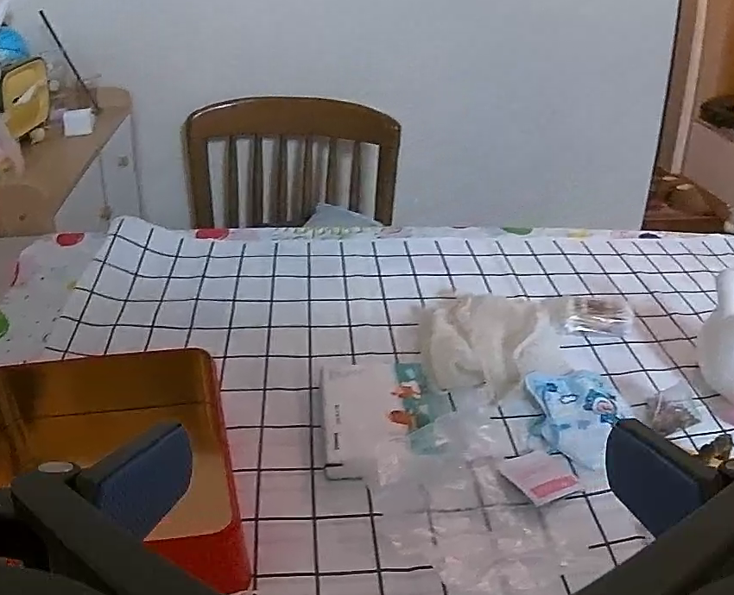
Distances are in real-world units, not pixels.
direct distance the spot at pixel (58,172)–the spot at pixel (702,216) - 281.5 cm
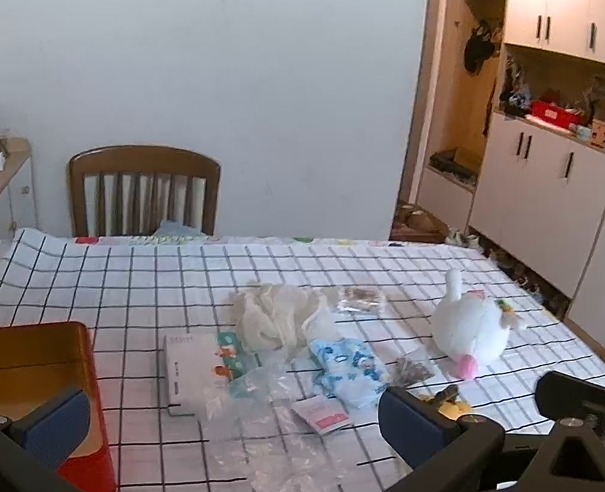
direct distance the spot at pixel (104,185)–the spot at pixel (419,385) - 109.9 cm
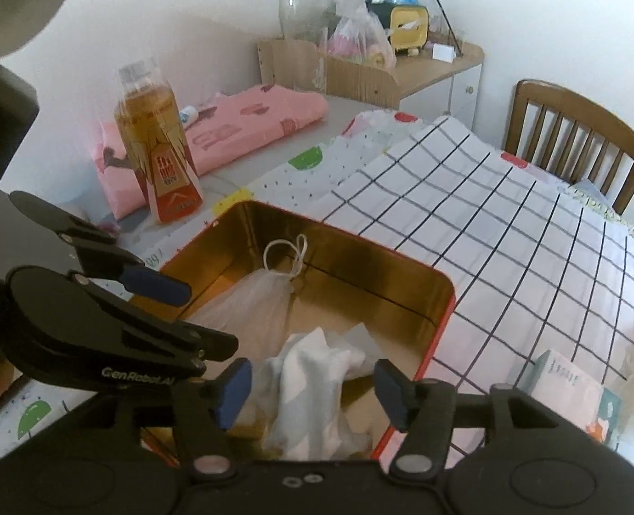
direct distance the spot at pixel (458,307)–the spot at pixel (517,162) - 30.3 cm
